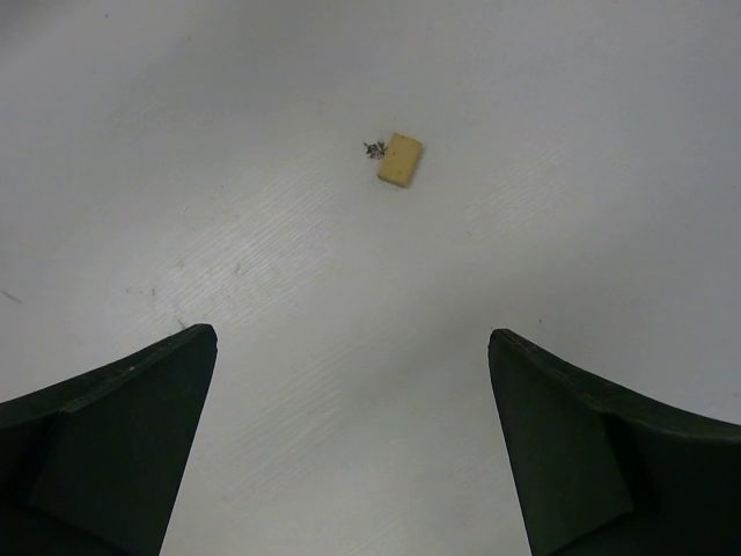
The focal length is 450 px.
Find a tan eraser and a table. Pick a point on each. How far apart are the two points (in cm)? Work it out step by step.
Tan eraser: pixel (401, 160), depth ≈ 31.8 cm
Table: pixel (555, 103), depth ≈ 32.6 cm
Gap in the image plane ≈ 12.1 cm
Depth gap = 32.6 - 31.8 = 0.8 cm
Distance = sqrt(gap in the image plane^2 + depth gap^2) = sqrt(12.1^2 + 0.8^2) = 12.1 cm
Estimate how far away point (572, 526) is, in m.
0.089
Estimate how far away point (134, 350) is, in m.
0.338
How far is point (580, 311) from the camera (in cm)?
32.8
